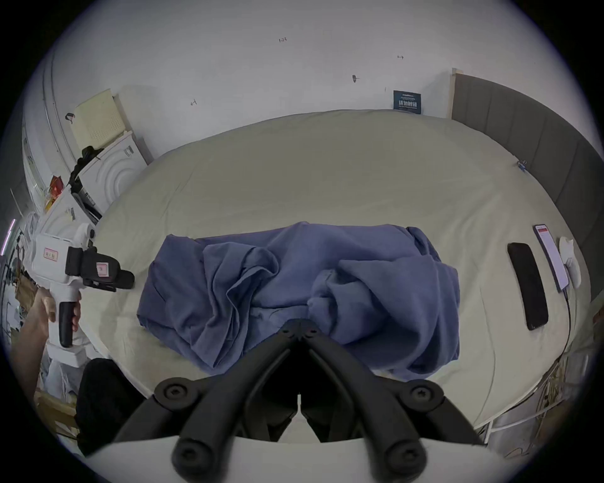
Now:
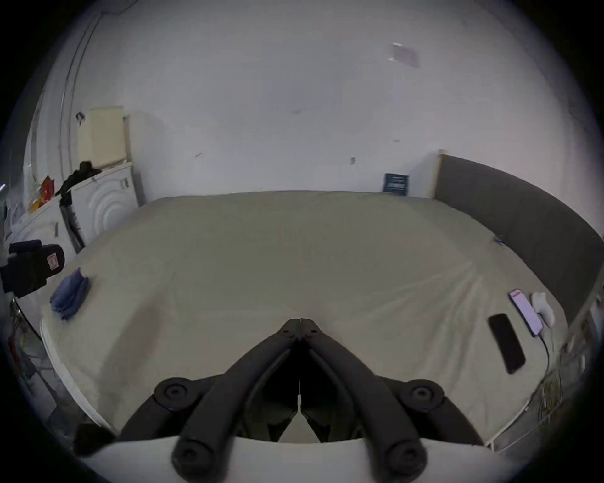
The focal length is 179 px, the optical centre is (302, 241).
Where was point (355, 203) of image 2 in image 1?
[356, 117]
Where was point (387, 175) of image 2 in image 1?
[396, 93]
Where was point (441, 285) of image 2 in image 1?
[446, 192]
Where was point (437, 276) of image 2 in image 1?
[442, 182]
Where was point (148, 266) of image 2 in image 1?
[149, 207]
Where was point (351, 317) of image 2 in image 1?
[323, 215]
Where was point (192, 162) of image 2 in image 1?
[189, 111]
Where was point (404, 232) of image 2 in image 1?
[407, 140]
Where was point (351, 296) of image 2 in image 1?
[329, 195]
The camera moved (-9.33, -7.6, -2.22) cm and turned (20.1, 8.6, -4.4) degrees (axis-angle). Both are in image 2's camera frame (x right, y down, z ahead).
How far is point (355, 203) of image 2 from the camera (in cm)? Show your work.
Match in image 1: (356, 117)
Lens distortion: too large to triangulate
Depth by eye: about 78.9 cm
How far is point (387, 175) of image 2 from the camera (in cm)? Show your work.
Match in image 1: (396, 93)
Lens distortion: too large to triangulate
Depth by eye: about 101.1 cm
